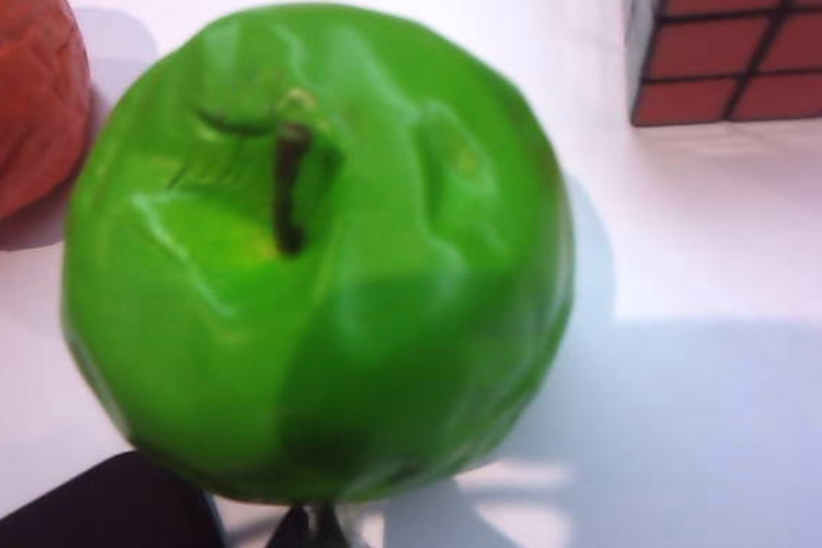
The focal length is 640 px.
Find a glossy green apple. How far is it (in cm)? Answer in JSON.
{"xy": [318, 251], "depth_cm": 7.7}
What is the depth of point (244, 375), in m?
0.076
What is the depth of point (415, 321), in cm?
7.5
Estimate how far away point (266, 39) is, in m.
0.086
